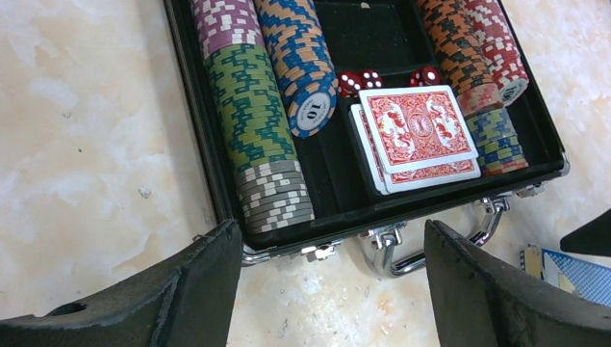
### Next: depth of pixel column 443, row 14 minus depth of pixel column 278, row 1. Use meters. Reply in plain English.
The depth of pixel column 443, row 14 exceeds that of pixel column 278, row 1 by 0.059 meters.

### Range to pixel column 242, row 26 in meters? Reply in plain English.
By my estimate, pixel column 242, row 26 is 0.250 meters from the camera.

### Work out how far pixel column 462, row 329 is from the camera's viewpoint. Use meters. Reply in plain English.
The estimated depth of pixel column 462, row 329 from the camera is 0.103 meters.

